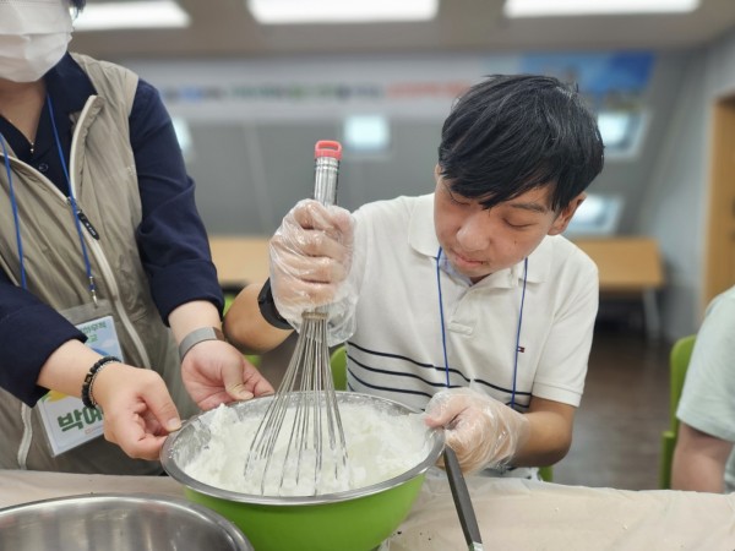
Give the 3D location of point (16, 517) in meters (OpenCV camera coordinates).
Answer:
(-0.39, 0.27, 0.73)

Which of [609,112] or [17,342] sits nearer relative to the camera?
[17,342]

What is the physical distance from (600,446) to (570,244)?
2.06 m

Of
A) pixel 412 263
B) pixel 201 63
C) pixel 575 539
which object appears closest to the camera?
pixel 575 539

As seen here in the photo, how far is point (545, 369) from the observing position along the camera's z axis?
3.87 feet

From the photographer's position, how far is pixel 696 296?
4.57 meters

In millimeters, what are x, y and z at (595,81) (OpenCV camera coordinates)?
(1564, -1329, 4492)

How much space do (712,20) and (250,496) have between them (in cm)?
412

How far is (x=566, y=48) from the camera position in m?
4.23

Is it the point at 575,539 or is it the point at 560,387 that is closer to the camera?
the point at 575,539

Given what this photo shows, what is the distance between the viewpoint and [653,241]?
503 cm

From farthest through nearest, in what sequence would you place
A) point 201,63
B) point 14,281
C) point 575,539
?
1. point 201,63
2. point 14,281
3. point 575,539

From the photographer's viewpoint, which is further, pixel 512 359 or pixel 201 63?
pixel 201 63

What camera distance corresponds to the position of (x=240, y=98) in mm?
4715

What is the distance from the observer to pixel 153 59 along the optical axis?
14.9 ft

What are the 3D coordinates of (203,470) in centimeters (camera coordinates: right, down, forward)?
(-20, 24, 82)

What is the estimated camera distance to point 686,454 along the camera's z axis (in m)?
1.21

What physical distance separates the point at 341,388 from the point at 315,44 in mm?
3342

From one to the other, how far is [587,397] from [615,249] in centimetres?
176

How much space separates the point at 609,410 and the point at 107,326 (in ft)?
9.76

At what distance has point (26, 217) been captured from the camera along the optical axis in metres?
1.04

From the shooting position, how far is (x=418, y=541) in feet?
2.82

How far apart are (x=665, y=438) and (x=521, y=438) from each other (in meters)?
0.57
